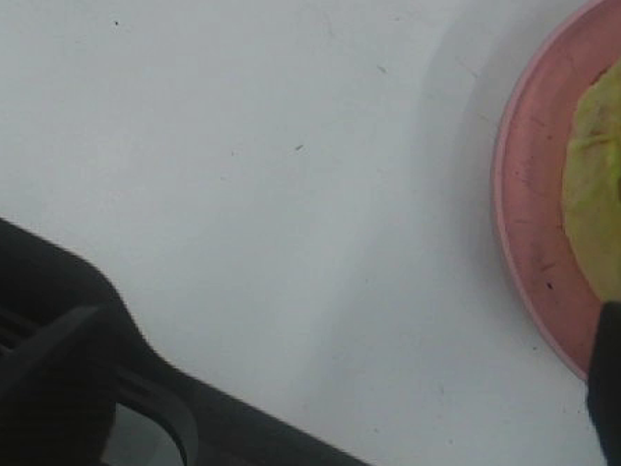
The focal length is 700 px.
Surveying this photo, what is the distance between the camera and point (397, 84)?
1.049ft

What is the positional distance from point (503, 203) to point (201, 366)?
154 mm

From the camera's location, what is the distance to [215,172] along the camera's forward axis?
31.6cm

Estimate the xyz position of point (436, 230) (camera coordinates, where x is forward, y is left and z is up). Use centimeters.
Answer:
(32.1, -5.8, 0.1)

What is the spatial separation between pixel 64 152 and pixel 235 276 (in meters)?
0.092

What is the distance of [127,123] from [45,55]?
46mm

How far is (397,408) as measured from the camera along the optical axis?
31.9cm

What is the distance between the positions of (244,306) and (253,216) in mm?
40

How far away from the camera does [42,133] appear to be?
31.2 cm

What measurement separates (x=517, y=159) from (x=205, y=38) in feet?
0.502

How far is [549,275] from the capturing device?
0.317 m

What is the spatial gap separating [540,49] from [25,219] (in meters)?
0.235

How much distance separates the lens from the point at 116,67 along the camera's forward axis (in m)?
0.313

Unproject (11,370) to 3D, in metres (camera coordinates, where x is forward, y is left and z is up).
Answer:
(0.097, 0.039, -0.018)

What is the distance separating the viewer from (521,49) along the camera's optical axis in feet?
1.059

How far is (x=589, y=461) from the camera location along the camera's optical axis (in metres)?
0.324

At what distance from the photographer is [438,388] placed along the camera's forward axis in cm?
32.0

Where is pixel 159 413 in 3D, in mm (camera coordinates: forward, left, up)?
(316, 65, -77)
